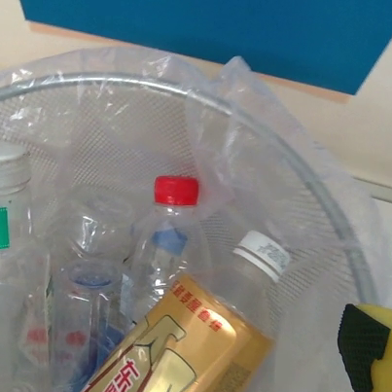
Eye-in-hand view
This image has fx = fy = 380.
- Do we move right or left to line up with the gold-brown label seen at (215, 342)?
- right
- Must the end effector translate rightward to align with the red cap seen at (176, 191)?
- yes
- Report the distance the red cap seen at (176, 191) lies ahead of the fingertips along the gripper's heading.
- 0.164 m
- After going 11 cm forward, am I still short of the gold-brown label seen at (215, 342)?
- no
